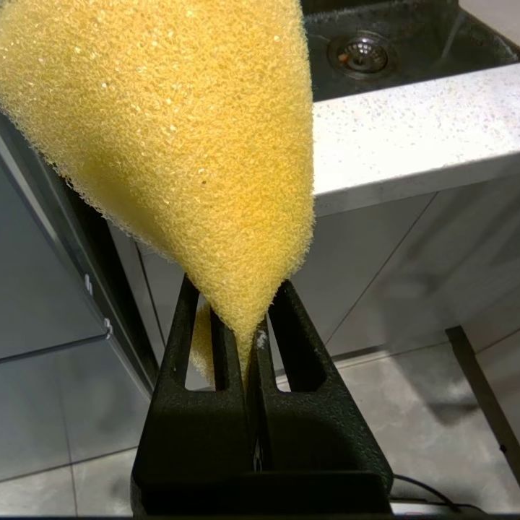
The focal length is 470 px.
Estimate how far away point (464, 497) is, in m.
1.025
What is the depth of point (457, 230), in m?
0.548
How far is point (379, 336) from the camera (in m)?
0.951
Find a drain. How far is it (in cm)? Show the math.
Location: (362, 53)
Endpoints: (328, 55), (392, 55)
Size in pixels = 392 − 328 = 64 px
Real size ≈ 10.9 cm
Distance = focal length × real size / size in pixels = 470 × 10.9 / 64 = 80.0 cm
